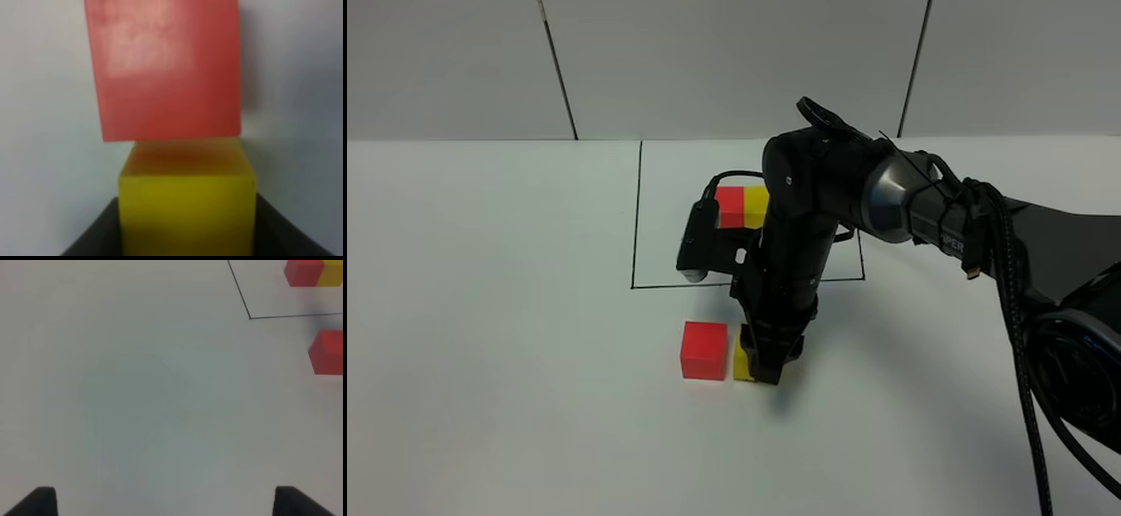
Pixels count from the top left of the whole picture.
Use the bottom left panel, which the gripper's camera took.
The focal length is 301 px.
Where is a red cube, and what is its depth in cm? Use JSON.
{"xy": [330, 351], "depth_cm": 28.6}
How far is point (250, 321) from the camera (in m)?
0.351
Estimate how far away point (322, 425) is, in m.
0.274
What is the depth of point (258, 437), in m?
0.267
